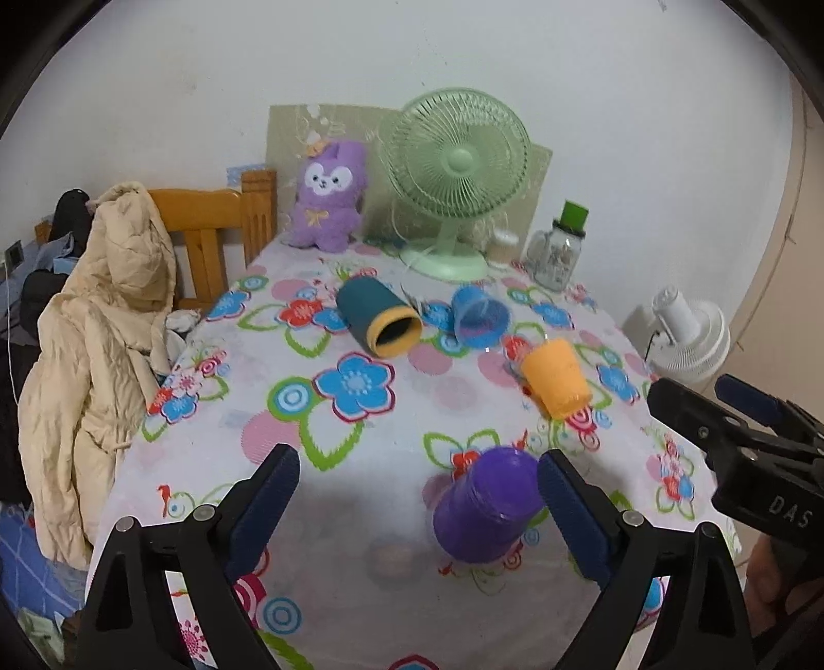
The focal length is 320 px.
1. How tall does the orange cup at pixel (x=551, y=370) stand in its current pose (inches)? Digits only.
2.5
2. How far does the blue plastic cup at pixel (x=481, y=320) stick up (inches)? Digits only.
2.7
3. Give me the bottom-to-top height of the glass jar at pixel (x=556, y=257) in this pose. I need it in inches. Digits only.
5.1
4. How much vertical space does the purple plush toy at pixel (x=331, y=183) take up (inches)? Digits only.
7.5
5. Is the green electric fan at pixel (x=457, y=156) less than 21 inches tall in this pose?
yes
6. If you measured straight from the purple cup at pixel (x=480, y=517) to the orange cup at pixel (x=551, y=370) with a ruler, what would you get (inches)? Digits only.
7.8
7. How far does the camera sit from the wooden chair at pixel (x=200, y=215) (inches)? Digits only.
20.4
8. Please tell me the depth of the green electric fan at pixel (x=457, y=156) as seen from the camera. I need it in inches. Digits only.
14.4
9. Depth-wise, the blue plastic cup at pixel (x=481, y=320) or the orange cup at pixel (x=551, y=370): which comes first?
orange cup
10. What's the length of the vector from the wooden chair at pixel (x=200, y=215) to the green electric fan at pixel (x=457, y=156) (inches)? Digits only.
21.6
